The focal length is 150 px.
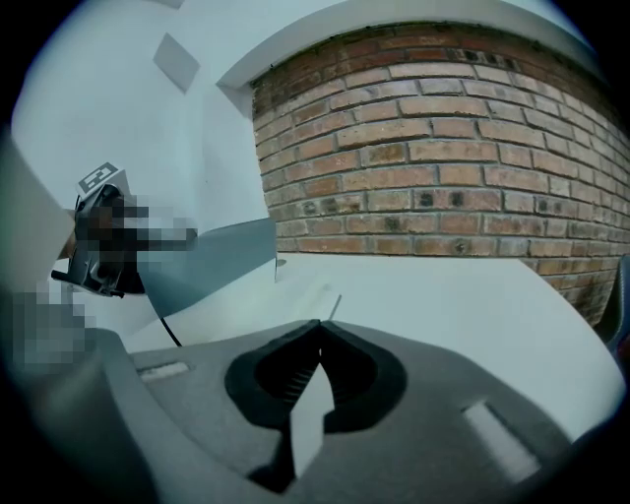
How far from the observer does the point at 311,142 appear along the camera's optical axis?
387 mm

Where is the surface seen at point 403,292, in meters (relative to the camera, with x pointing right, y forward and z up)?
(0.157, 0.249, -0.078)

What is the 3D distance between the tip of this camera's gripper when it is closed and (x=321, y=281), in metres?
0.229

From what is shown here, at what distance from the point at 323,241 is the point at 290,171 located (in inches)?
9.94

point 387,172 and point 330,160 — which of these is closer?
point 387,172

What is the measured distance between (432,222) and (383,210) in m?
0.132

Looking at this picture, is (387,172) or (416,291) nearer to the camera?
(416,291)

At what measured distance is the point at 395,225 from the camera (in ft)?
1.208

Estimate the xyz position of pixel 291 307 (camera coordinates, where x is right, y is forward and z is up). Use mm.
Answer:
(-47, 255, -102)

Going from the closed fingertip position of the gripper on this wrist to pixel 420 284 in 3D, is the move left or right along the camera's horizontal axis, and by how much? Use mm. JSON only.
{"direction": "right", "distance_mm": 210}

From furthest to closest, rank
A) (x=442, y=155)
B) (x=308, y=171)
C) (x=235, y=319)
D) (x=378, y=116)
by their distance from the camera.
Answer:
(x=308, y=171), (x=378, y=116), (x=442, y=155), (x=235, y=319)

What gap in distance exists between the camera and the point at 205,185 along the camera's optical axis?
358 millimetres

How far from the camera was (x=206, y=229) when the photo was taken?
0.379 metres

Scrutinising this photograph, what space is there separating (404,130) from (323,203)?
0.965 ft

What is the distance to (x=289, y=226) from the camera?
0.523 metres

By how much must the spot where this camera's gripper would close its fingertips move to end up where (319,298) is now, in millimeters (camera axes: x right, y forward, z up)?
(10, 163, -37)

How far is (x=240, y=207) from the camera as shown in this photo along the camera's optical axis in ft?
1.521

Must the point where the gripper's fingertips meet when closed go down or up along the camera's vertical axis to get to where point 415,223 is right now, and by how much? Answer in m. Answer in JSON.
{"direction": "up", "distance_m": 0.121}

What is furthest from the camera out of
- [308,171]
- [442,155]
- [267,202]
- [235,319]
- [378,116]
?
[267,202]

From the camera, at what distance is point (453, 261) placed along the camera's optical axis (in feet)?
1.006

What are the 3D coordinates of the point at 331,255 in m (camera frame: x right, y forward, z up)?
(0.043, 0.478, -0.016)

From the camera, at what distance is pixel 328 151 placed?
1.236ft

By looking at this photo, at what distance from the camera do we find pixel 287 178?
462 mm

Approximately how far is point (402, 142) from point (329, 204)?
0.842 feet

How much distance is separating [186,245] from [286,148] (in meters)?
0.441

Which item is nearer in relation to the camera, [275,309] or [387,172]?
[275,309]

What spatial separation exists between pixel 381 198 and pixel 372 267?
0.592 ft
